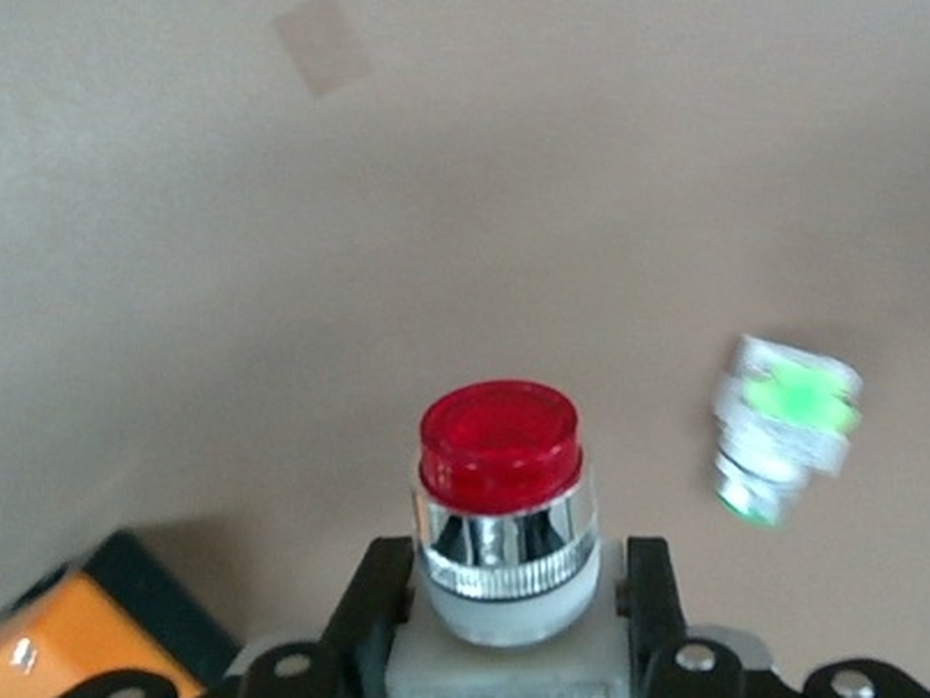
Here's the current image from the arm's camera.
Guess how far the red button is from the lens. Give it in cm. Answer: Approx. 13.4cm.
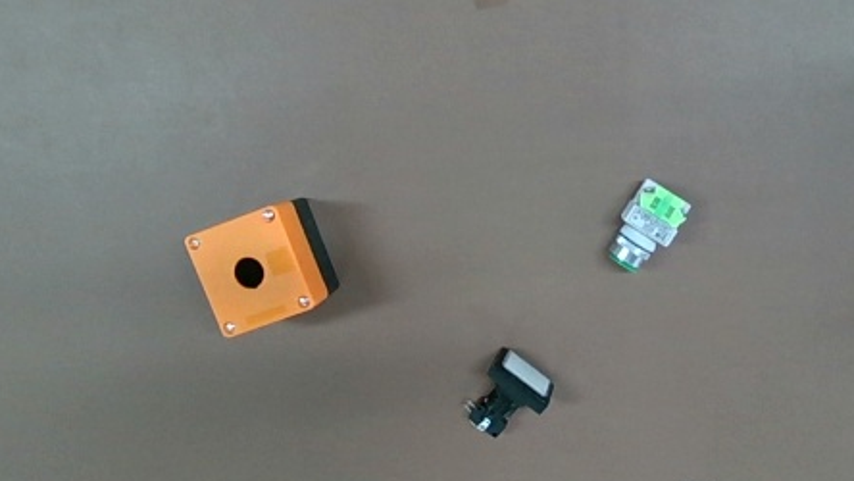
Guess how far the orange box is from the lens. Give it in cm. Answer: Approx. 51.4cm.
